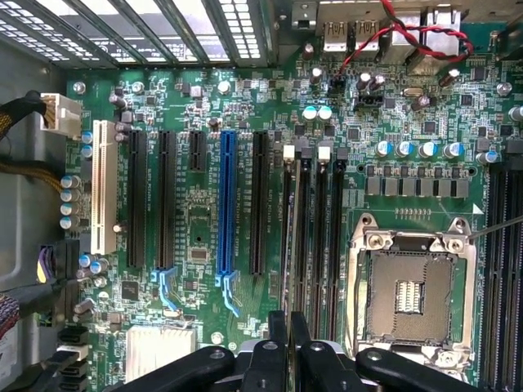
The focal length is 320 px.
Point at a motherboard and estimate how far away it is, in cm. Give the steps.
Position in the image: (239, 195)
Endpoints: (62, 212), (494, 203)
Size in the image = √((494 − 62)² + (212 − 203)²) = 432 px
True size ≈ 27.5 cm
Depth = focal length × true size / size in the image = 320 × 27.5 / 432 = 20.4 cm
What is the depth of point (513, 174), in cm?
18.8
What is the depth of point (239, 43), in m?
0.175
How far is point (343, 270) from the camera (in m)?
0.204
